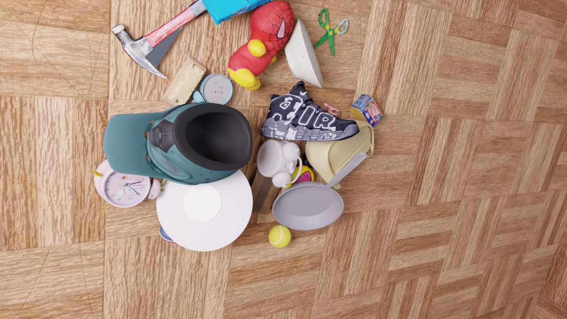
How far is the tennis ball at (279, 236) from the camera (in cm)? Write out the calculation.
Edge pixels: (280, 224), (280, 248)
Physical size across the view ≈ 6.8 cm
Apparent size = 248 − 224 = 24 px
Focal length ≈ 410 px
Depth = focal length × physical size / apparent size = 410 × 6.8 / 24 = 116.2 cm
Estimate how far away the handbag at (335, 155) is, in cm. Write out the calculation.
Edge pixels: (308, 161), (374, 131)
Physical size across the view ≈ 20.6 cm
Apparent size = √((374 − 308)² + (161 − 131)²) = 72 px
Depth = focal length × physical size / apparent size = 410 × 20.6 / 72 = 117.3 cm
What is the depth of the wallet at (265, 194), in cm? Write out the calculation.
Edge pixels: (258, 170), (258, 213)
Physical size across the view ≈ 11.8 cm
Apparent size = 213 − 170 = 43 px
Depth = focal length × physical size / apparent size = 410 × 11.8 / 43 = 112.5 cm
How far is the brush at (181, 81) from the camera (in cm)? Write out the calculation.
Edge pixels: (198, 62), (170, 104)
Physical size across the view ≈ 11.4 cm
Apparent size = √((198 − 170)² + (104 − 62)²) = 50 px
Depth = focal length × physical size / apparent size = 410 × 11.4 / 50 = 93.5 cm
